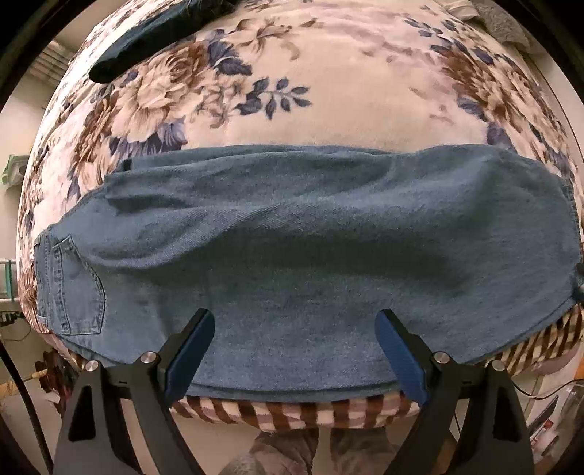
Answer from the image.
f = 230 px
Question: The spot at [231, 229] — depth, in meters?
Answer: Roughly 0.162 meters from the viewpoint.

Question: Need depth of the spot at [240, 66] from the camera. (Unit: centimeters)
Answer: Roughly 20.2 centimeters.

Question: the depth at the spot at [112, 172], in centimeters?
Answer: Somewhere near 21.4 centimeters.

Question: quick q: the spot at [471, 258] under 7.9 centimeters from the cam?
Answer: No.

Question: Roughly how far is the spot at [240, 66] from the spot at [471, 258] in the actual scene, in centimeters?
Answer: Just about 31.9 centimeters.

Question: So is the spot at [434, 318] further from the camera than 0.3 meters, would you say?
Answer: No.

